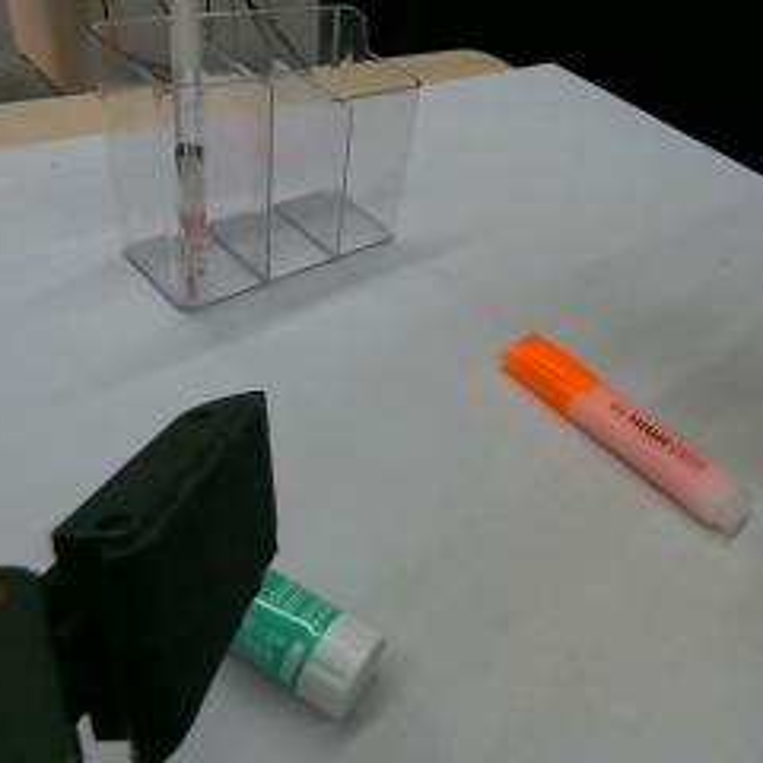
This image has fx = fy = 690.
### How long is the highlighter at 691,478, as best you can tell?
It measures roughly 12.0 cm.

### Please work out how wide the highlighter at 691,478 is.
2.2 cm

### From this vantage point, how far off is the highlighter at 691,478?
The highlighter at 691,478 sits about 27.5 cm away.

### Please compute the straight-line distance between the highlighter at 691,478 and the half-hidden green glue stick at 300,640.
Looks like 16.4 cm.

